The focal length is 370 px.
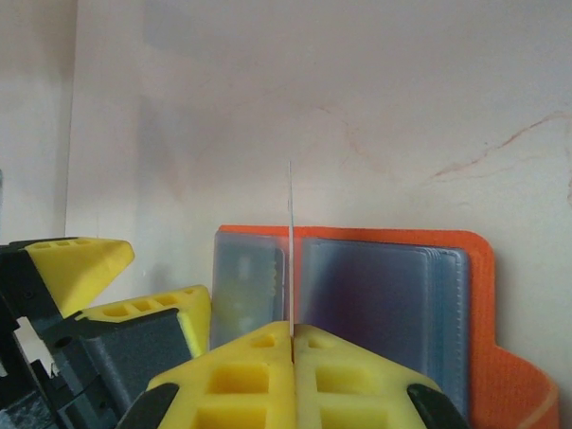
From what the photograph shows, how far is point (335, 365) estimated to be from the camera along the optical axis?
0.072 m

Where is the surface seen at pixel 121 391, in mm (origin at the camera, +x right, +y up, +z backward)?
(-64, -69, -146)

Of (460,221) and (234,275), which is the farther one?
(234,275)

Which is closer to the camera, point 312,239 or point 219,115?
point 312,239

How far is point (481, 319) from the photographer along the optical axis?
101 mm

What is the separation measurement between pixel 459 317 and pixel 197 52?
23.7cm

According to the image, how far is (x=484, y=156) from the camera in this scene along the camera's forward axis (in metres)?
0.108

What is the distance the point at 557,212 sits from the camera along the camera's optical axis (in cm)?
9.4

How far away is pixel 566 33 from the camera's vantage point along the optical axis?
0.307ft

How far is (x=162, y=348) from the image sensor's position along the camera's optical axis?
0.157 metres

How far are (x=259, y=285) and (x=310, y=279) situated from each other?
1.56 inches

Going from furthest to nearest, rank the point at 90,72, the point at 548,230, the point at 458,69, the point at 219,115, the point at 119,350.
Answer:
the point at 90,72 → the point at 219,115 → the point at 119,350 → the point at 458,69 → the point at 548,230

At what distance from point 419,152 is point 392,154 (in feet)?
0.034

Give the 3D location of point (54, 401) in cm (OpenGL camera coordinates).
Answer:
(-8.8, -7.1, -14.1)

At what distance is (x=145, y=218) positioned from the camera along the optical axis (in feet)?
1.051

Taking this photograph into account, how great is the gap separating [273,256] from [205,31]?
0.170m

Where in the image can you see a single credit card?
(291, 249)

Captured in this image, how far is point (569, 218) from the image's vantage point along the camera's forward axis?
0.091 metres
